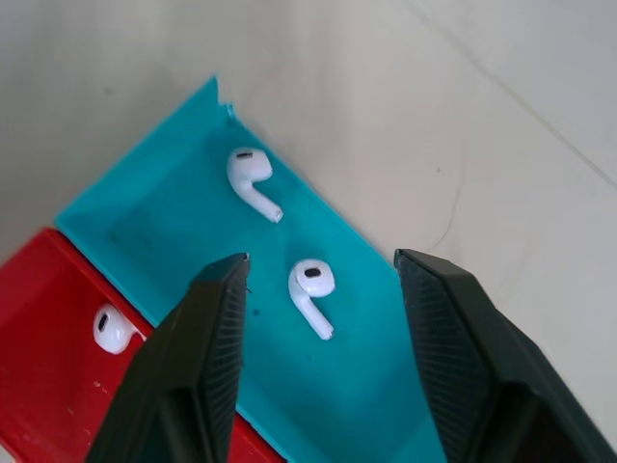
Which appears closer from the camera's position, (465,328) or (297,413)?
(465,328)

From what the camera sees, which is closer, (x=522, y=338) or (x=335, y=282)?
(x=522, y=338)

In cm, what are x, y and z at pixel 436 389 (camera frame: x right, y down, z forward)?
(2.7, 3.2, 7.6)

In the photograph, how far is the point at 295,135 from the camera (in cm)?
18.8

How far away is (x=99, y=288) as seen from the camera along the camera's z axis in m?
0.137

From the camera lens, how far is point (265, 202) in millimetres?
169

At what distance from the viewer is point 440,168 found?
0.194 m

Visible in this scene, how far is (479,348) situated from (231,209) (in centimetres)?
13.2

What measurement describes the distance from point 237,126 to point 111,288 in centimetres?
9.0

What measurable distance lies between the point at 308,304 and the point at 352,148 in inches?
3.20

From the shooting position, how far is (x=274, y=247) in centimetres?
17.4

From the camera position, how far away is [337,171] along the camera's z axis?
18.8 cm

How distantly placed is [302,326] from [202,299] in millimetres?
102

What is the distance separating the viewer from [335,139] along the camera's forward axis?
0.626ft

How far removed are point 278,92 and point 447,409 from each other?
0.163m

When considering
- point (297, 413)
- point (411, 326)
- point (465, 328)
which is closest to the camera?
point (465, 328)

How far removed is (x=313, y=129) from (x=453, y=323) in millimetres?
141

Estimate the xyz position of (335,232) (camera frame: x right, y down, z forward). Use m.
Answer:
(0.015, 0.001, 0.177)

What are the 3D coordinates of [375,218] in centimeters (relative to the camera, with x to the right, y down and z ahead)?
(3.5, -0.6, 18.5)

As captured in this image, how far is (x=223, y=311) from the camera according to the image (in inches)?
2.84

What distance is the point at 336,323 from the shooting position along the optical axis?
170 millimetres

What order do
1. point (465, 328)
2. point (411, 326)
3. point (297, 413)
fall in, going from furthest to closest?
point (297, 413) → point (411, 326) → point (465, 328)

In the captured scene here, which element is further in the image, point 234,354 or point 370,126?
point 370,126
